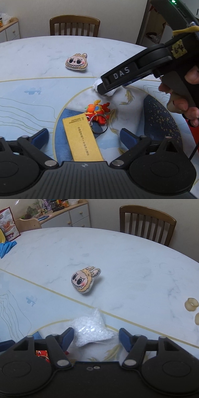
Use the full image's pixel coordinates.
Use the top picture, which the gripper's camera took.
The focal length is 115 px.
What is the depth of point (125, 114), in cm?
19.7
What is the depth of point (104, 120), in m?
0.17
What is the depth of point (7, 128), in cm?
15.3
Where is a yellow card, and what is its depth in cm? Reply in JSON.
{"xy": [82, 137], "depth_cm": 12.7}
